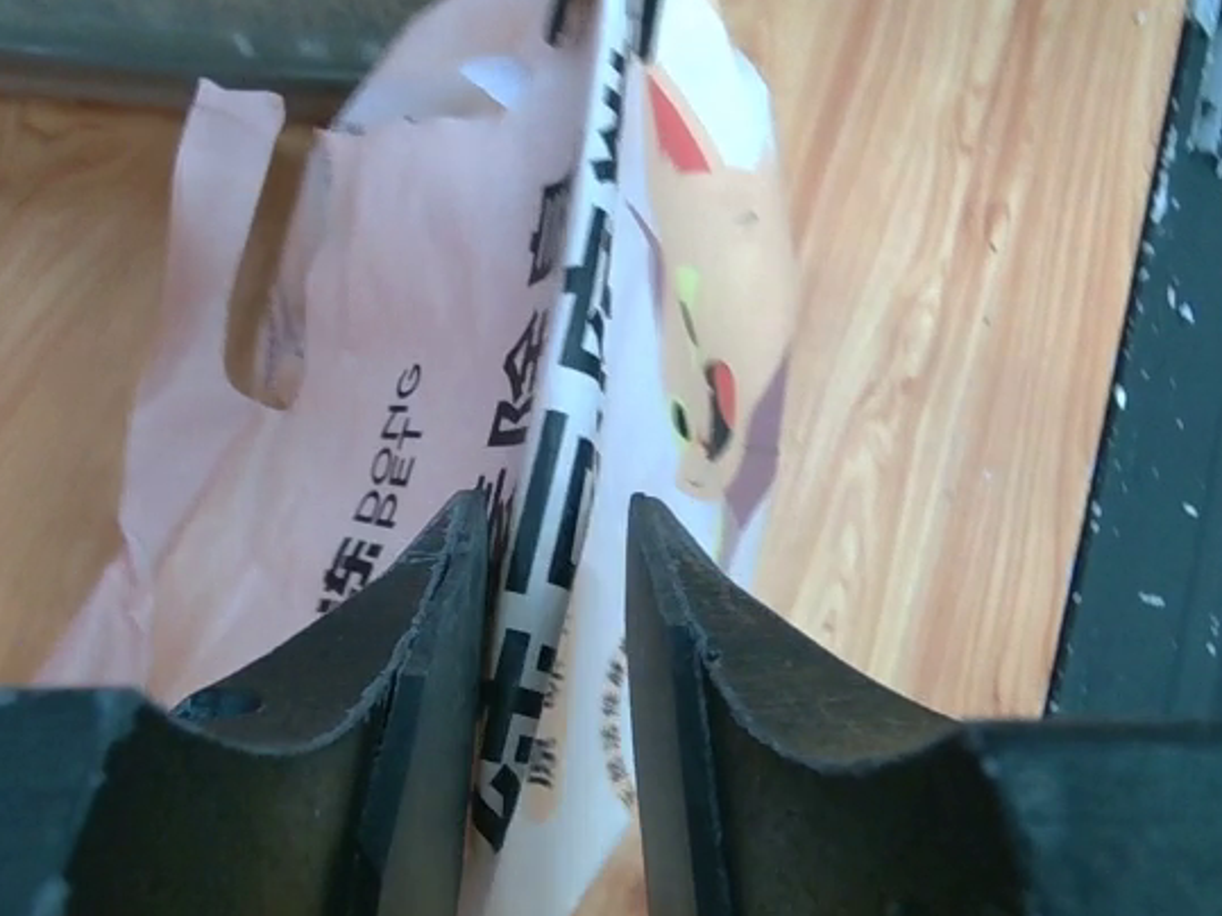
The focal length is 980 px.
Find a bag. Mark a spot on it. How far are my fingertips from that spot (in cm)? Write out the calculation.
Where the fingertips would meet: pixel (556, 517), depth ~ 14.9 cm
Bag: pixel (504, 325), depth ~ 17.1 cm
Forward = object depth - fingertip depth = 17.1 - 14.9 = 2.2 cm
Right of the fingertips ~ -0.9 cm
Down from the fingertips ~ -3.1 cm
Straight-line distance = sqrt(forward**2 + right**2 + down**2) = sqrt(2.2**2 + (-0.9)**2 + (-3.1)**2) = 3.9 cm
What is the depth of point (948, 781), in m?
0.037
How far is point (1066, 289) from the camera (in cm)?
35.4
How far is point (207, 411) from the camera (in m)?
0.285
